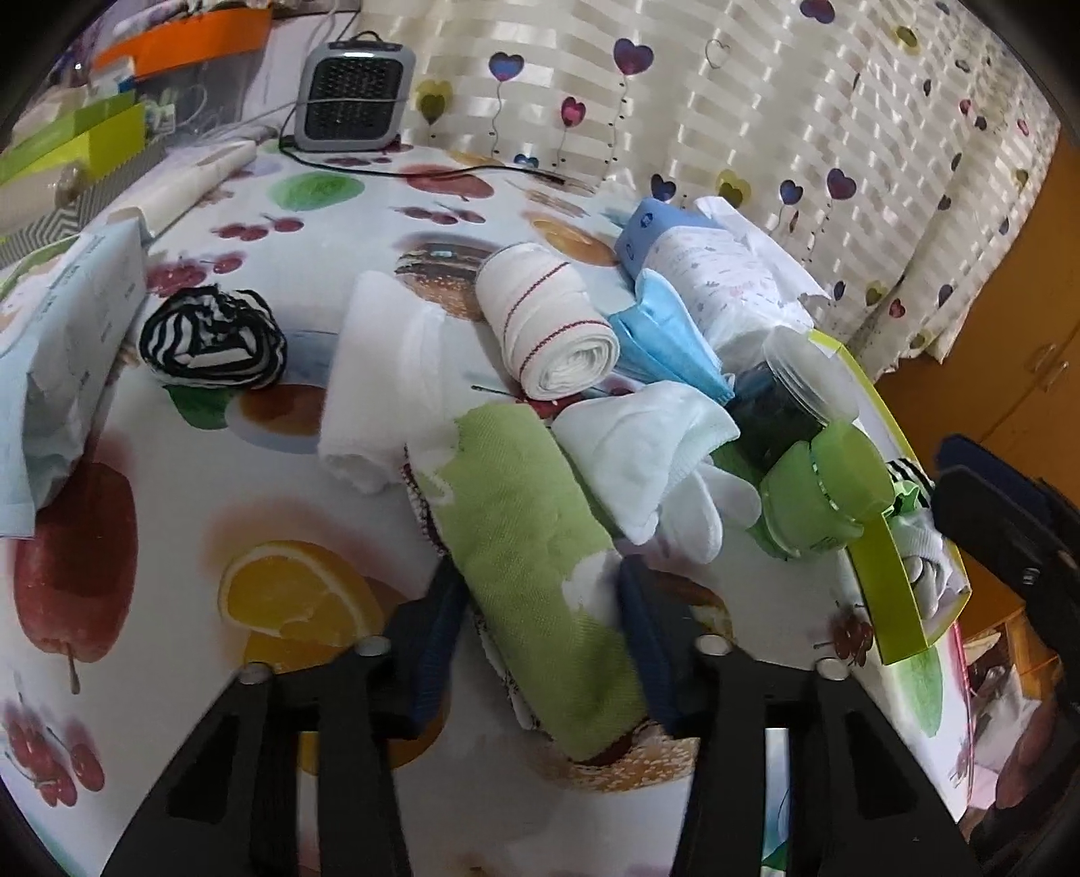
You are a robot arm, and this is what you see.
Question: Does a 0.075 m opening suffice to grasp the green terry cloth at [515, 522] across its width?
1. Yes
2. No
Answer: 1

